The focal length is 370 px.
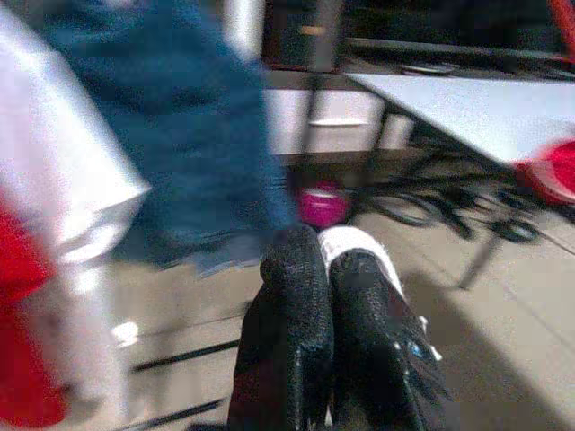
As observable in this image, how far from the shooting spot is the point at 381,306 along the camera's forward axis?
0.07 metres

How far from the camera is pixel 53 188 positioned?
1.206 feet

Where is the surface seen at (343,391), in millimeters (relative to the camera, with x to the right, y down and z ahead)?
(9, 30, 63)

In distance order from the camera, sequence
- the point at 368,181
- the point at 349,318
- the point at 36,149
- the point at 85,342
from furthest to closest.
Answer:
the point at 368,181 → the point at 85,342 → the point at 36,149 → the point at 349,318

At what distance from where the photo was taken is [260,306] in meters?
0.07

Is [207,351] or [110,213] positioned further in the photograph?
[207,351]

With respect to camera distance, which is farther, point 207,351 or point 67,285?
point 207,351

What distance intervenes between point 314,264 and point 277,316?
0.046 ft

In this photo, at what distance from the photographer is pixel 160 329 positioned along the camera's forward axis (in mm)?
928

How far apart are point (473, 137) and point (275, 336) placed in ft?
1.63

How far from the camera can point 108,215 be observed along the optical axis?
371 millimetres

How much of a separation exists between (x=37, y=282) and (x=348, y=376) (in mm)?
481

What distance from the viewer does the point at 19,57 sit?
1.021 ft

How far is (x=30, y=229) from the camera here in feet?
1.32

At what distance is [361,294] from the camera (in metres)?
0.07

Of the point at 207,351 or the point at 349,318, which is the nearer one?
the point at 349,318

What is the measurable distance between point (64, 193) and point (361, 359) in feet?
1.28

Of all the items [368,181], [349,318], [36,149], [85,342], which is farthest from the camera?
[368,181]

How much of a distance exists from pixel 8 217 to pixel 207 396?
594 mm

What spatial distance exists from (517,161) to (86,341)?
1.944 feet

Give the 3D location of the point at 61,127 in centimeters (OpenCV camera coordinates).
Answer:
(-21.1, -8.0, 33.4)

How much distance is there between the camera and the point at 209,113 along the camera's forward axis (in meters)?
0.41

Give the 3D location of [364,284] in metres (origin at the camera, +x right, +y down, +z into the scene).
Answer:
(0.014, 0.013, 0.070)
